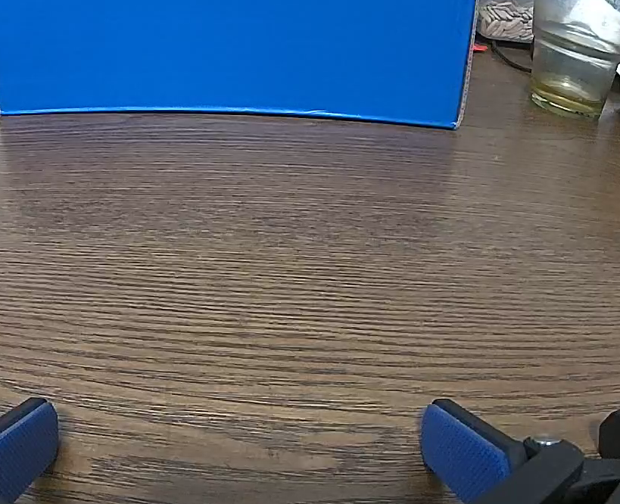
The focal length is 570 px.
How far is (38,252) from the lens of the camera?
0.210m

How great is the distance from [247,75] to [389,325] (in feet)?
0.599

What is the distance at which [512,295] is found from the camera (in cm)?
21.2

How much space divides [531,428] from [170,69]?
262mm

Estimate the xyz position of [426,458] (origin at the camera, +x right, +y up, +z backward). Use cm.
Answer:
(3.1, -5.3, -13.8)

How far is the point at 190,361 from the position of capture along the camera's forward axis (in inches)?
6.81

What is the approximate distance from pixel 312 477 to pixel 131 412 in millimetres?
56

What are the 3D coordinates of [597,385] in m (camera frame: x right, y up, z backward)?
(0.102, -0.045, -0.176)

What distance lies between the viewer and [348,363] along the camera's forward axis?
0.583ft

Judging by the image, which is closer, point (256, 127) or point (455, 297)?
point (455, 297)

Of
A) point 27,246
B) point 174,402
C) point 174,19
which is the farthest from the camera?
point 174,19

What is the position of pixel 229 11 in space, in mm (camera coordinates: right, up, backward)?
(-41, 132, -287)

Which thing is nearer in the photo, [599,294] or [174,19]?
[599,294]

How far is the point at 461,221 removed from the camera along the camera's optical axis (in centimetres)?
25.2

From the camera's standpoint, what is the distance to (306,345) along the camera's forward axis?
0.599 feet

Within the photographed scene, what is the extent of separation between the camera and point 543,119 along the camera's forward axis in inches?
14.47

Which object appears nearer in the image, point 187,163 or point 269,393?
point 269,393

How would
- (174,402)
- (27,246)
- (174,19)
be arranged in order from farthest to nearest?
(174,19) > (27,246) > (174,402)

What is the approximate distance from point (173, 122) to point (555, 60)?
27.3cm

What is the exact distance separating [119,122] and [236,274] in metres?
0.157

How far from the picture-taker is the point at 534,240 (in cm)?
24.4

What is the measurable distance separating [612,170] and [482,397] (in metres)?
0.221

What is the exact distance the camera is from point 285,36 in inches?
11.66
